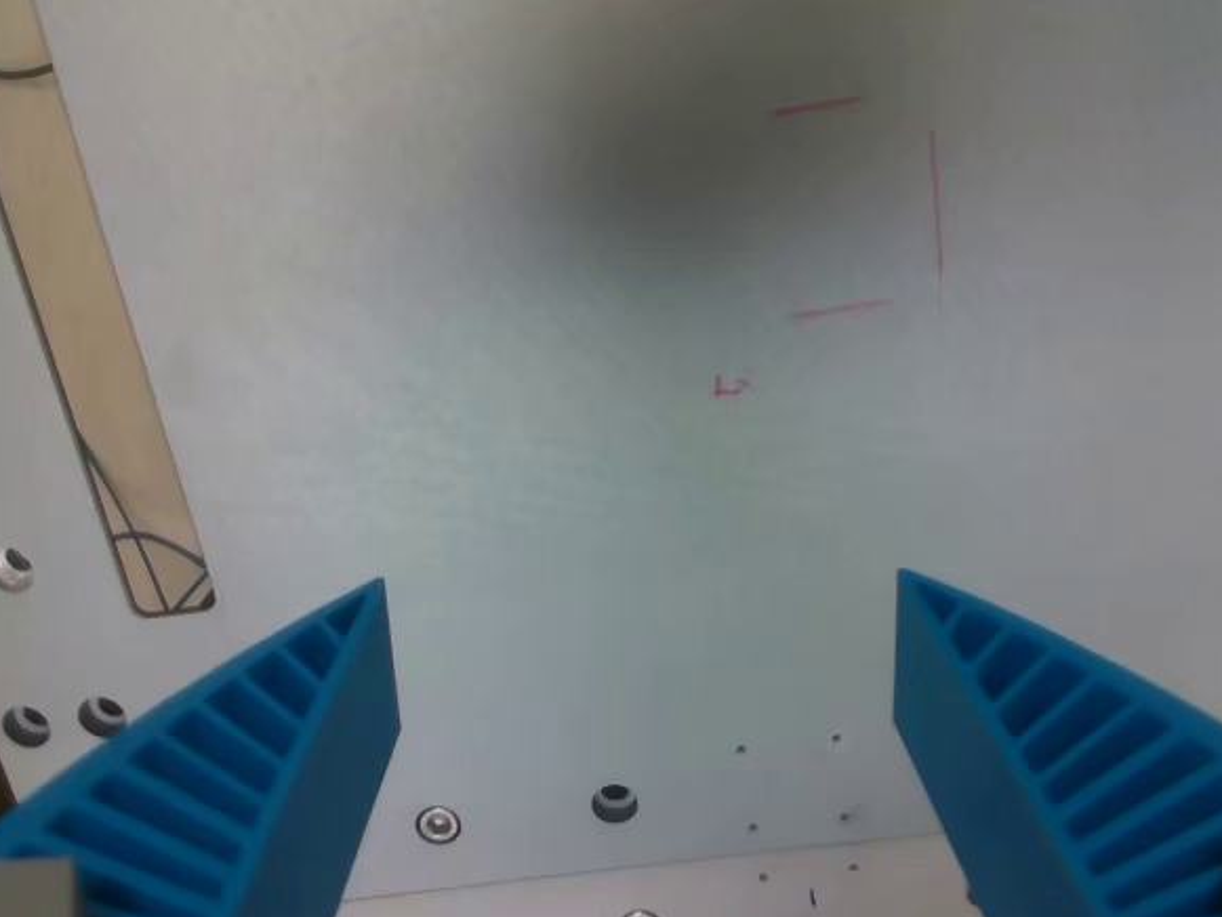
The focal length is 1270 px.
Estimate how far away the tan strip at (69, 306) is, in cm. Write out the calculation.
Physical span: about 3.7 cm
Edge pixels: (37, 316), (121, 290)
Apparent span = sqrt((121 - 37)^2 + (316 - 290)^2) = 88 px
Depth = focal length * physical span / apparent span = 1270 * 3.7 / 88 = 53.4 cm
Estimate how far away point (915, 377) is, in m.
0.523
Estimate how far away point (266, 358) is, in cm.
52.2
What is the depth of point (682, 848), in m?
0.639
